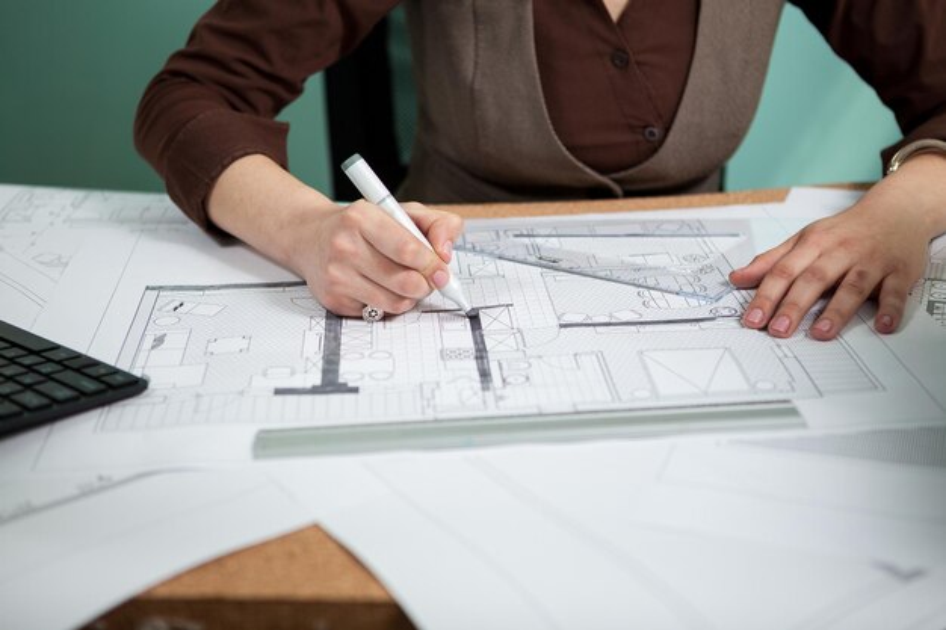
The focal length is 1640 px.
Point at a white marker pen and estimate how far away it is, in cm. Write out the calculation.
Pixel: (399, 216)
Edge pixels: (349, 157), (472, 315)
Size in the image = sqrt((472 - 349)^2 + (315 - 157)^2) = 200 px
True size: about 13.0 cm
Depth = focal length * true size / size in the image = 1640 * 13.0 / 200 = 106.6 cm
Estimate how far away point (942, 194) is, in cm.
118.7
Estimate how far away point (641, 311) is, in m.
1.073
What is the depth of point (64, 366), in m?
0.989
